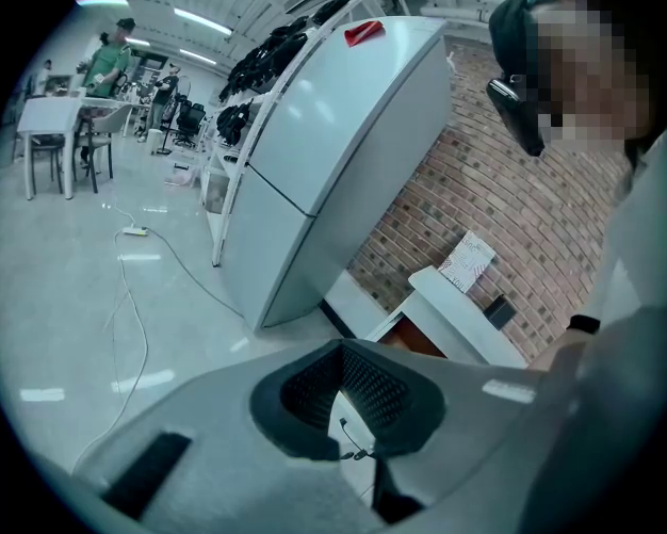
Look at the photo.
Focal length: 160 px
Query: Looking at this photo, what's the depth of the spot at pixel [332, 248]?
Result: 73.2 cm or so.
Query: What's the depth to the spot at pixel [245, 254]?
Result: 69.3 cm from the camera.
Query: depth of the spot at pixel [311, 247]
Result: About 60.3 cm.
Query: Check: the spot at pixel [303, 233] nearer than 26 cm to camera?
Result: no
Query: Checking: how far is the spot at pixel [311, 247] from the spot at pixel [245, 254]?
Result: 33.8 cm or so.
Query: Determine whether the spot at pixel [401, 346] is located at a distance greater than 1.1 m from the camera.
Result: no
